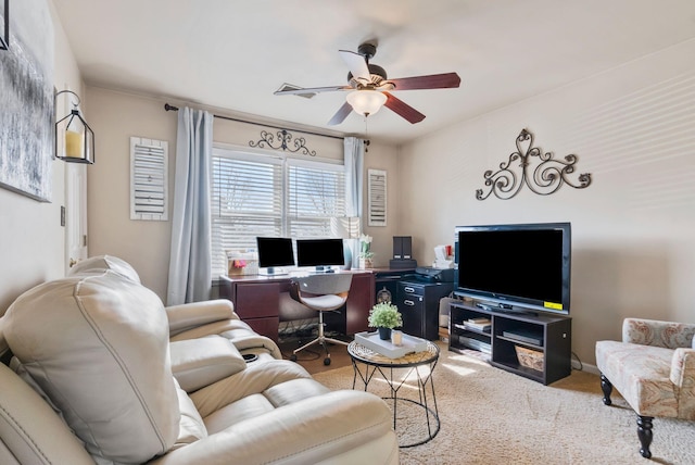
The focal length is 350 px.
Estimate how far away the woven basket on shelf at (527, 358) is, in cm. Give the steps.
Opposite edges: (516, 354), (544, 363)
Physical span: about 24.0 cm
Span in the image = sqrt((544 - 516)^2 + (363 - 354)^2) = 29 px
Distance = focal length * physical span / span in the image = 350 * 24.0 / 29 = 289.7 cm
